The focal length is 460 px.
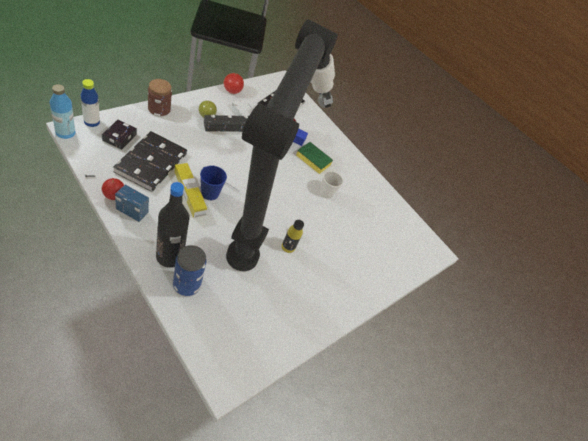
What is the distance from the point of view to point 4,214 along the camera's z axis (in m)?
2.220

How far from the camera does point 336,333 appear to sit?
127.7 centimetres

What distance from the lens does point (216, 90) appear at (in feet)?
5.741

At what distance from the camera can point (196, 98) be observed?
1696mm

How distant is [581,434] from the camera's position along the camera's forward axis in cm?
234.9

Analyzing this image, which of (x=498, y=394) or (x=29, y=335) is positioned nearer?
(x=29, y=335)

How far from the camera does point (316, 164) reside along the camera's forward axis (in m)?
1.613

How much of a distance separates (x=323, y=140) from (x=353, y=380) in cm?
117.5

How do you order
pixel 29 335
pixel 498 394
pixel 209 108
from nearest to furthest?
pixel 209 108 < pixel 29 335 < pixel 498 394

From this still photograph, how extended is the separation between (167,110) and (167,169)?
270 millimetres

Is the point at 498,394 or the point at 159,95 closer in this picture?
the point at 159,95

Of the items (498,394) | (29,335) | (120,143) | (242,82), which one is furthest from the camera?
(498,394)

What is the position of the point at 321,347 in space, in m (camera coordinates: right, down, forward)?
(0.075, 0.343, 1.240)

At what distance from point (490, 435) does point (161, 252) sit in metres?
1.901

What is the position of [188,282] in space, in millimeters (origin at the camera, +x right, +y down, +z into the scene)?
(-267, 157, 1158)

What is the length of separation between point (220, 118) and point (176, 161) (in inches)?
9.94

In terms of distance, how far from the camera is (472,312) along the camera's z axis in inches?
103.59

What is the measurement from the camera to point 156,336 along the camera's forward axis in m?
2.068

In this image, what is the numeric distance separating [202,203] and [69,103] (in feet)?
1.596

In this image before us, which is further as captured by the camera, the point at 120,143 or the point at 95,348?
the point at 95,348

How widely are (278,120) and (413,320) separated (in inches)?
77.35

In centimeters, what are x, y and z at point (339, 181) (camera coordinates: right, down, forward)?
(15.3, -13.1, 155.3)

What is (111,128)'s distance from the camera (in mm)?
1460
